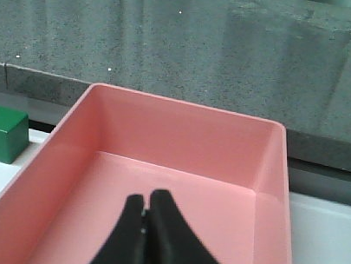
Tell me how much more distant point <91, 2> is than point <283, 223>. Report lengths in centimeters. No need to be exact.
Approximately 39 centimetres.
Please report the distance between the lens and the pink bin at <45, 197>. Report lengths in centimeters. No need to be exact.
Looks like 42 centimetres.
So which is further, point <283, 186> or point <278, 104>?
Point <278, 104> is deeper.
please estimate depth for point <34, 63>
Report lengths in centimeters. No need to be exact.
Point <34, 63> sits about 55 centimetres away.
